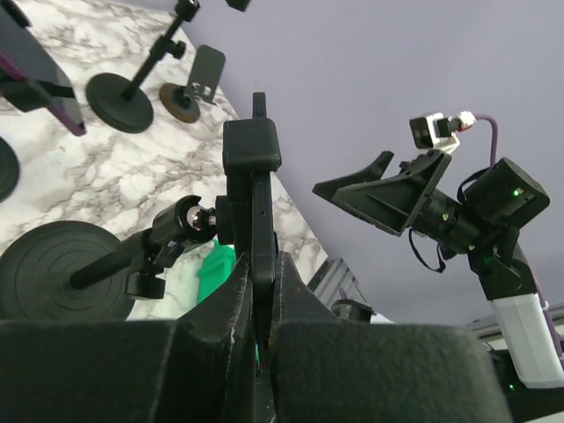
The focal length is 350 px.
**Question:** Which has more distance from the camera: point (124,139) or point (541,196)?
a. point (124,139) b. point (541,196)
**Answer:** a

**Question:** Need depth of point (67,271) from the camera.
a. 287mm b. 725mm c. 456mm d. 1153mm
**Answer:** a

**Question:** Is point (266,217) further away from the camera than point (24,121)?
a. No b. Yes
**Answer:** a

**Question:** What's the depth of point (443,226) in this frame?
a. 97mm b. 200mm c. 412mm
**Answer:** c

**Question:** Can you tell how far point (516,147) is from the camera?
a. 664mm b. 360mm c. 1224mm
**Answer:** a

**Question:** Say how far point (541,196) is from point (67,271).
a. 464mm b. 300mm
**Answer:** a

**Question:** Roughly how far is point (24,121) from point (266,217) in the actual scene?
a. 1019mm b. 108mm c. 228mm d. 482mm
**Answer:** d

